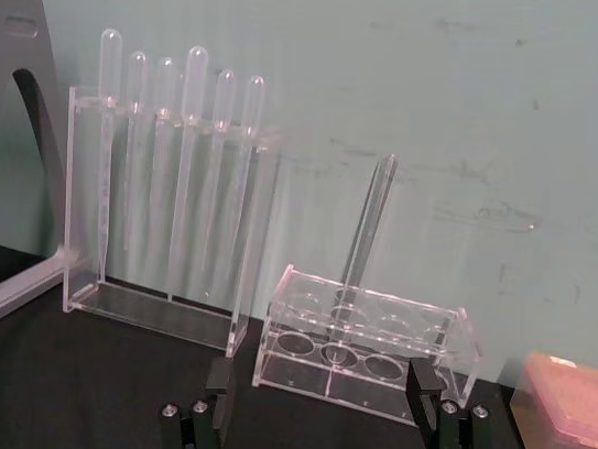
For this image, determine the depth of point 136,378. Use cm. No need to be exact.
31

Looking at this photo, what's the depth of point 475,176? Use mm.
350

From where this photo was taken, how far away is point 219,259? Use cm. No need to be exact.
41

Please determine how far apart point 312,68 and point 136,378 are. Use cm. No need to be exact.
27

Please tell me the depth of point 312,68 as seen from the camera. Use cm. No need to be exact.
35

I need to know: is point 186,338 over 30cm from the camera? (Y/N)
Y

